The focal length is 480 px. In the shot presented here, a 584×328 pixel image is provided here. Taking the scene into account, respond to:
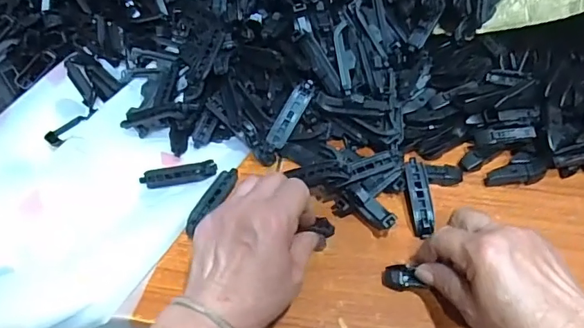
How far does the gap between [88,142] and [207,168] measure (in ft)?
0.425

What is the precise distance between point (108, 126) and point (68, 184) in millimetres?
77

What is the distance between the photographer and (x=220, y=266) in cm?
32.7

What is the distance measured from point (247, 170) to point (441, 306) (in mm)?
219

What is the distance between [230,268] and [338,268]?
12.0cm

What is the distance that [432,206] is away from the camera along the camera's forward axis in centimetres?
43.0

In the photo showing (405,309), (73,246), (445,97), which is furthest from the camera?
(445,97)

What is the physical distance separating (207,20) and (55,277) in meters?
0.322

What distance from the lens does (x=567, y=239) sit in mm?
415

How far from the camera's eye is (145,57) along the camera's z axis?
0.569 metres

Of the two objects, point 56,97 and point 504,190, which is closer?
point 504,190

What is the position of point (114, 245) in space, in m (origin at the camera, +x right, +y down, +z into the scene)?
(-0.161, 0.074, 0.434)

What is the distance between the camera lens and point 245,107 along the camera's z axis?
482 mm

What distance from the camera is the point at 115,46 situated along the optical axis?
56.5 centimetres

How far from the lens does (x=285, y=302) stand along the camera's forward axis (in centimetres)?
33.3

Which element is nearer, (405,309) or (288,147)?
(405,309)

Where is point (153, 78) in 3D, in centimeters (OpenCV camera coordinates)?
(-15.6, -9.7, 54.2)

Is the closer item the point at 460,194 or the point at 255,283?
the point at 255,283

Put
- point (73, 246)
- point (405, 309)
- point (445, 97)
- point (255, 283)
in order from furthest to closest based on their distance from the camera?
1. point (445, 97)
2. point (73, 246)
3. point (405, 309)
4. point (255, 283)

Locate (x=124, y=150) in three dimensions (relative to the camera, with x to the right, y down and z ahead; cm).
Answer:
(-17.1, -1.4, 48.8)

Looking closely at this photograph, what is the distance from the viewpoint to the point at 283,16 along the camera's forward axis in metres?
0.494

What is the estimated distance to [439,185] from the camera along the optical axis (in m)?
0.452

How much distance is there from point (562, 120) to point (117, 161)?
428 millimetres
